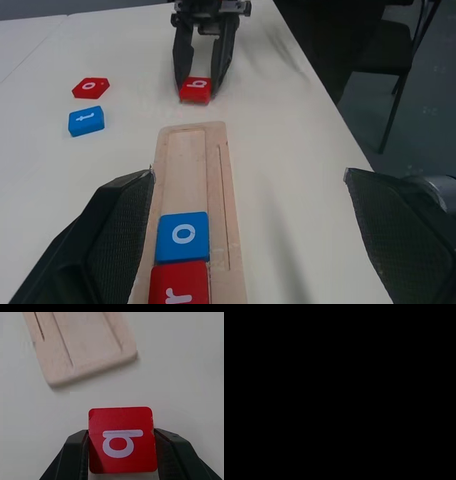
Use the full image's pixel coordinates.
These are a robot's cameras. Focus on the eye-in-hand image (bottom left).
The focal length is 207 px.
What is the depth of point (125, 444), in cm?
9.4
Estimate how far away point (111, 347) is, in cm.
13.0
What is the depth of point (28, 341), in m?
0.140
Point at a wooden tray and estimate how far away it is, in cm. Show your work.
Position in the image: (77, 334)
Opposite edges: (32, 341), (120, 312)
Apparent size = √((120 - 32)² + (341 - 312)²) = 93 px
True size ≈ 6.3 cm
Depth = focal length × true size / apparent size = 207 × 6.3 / 93 = 14.0 cm
